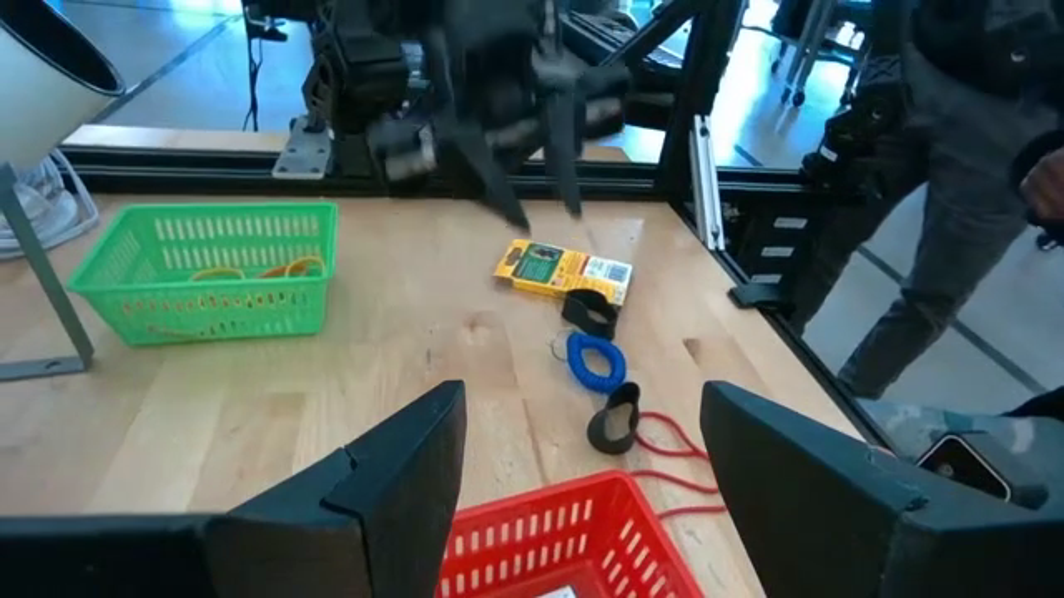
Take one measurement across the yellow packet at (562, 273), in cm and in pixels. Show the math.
Real size ~ 11.5 cm
Edges: (501, 259), (627, 288)
Size in the image = sqrt((627 - 501)**2 + (288 - 259)**2) = 129 px
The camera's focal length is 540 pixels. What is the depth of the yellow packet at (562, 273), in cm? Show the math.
Depth = focal length * real size / size in the image = 540 * 11.5 / 129 = 48.1 cm
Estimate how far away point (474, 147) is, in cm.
34.0
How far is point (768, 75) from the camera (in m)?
4.544
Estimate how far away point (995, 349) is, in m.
1.892
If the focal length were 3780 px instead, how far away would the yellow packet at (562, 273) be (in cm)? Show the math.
Depth = focal length * real size / size in the image = 3780 * 11.5 / 129 = 337.0 cm
